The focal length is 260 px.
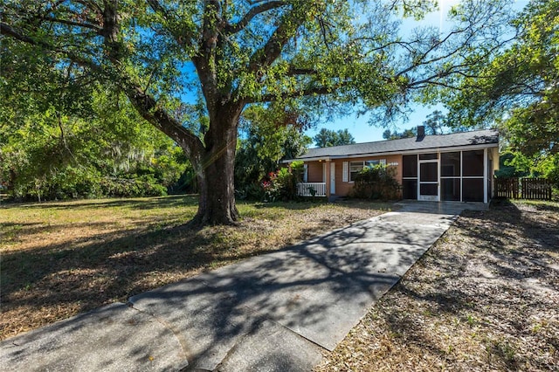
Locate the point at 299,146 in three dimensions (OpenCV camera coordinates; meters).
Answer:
(1.35, -2.74, 17.61)

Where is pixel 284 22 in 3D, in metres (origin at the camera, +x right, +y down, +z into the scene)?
(0.11, -3.61, 5.63)

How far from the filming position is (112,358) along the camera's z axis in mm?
2039

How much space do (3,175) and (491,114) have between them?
884 inches

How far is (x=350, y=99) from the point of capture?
6.52m

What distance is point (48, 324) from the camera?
8.52 feet

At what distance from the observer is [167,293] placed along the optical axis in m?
3.26

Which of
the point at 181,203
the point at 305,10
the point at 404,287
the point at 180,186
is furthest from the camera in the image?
the point at 180,186

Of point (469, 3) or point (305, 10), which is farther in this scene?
point (469, 3)

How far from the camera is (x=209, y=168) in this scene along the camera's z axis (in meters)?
6.86

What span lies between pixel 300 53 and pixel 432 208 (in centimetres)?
797

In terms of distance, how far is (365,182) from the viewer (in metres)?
13.9

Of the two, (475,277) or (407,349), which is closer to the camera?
(407,349)

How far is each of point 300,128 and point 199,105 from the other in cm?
553

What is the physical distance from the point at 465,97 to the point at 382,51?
391cm

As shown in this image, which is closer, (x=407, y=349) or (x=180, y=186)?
(x=407, y=349)

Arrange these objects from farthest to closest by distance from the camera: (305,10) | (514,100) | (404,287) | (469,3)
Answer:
(514,100) > (469,3) > (305,10) > (404,287)

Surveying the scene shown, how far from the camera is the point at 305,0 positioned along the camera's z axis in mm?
5156

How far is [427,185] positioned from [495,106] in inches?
173

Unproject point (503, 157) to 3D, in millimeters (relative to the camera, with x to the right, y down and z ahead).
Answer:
(26386, -3343, 30109)

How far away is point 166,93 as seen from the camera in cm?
606

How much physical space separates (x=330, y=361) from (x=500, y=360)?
1.36m

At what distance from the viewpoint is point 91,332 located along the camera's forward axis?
2.41 m
